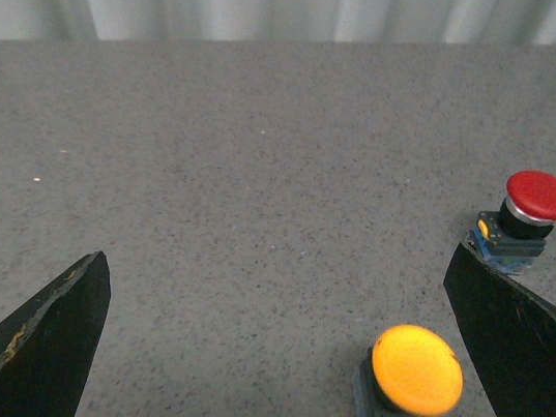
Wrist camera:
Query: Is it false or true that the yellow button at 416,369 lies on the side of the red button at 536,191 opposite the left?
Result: False
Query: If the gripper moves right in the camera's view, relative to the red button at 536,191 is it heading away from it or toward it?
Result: Toward it
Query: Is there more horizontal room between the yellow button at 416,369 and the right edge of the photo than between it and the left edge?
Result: No
